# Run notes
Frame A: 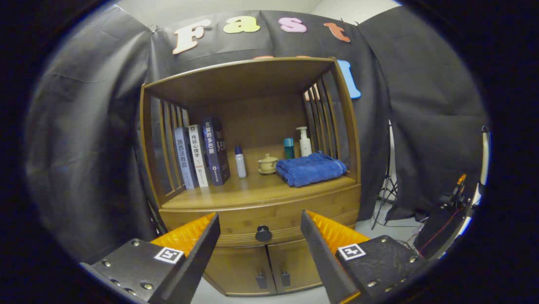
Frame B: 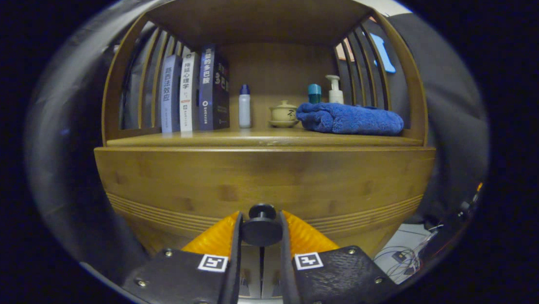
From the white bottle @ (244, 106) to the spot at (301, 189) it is three hundred seventy-one millimetres.
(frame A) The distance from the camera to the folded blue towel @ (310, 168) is four hundred seventy-three millimetres.
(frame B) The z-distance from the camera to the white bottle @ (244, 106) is four hundred sixty-three millimetres.
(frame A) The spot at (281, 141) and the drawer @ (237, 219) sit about four hundred ninety-nine millimetres from each other.
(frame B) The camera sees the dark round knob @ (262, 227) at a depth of one hundred seventeen millimetres.
